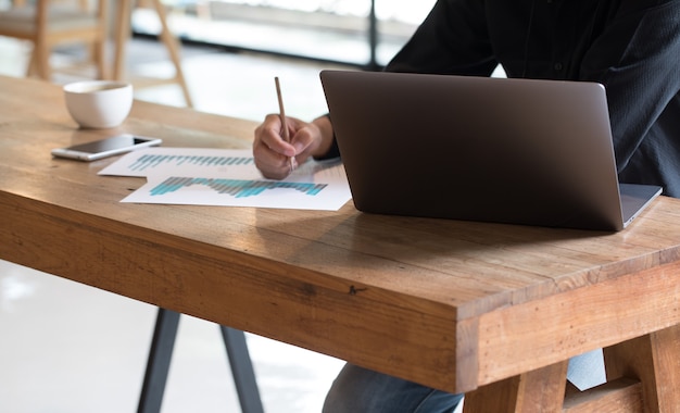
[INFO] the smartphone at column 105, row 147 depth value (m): 2.08
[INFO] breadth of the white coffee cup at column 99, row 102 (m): 0.09
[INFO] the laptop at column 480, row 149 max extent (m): 0.35
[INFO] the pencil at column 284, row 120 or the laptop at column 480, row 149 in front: laptop
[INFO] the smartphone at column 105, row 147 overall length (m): 0.14
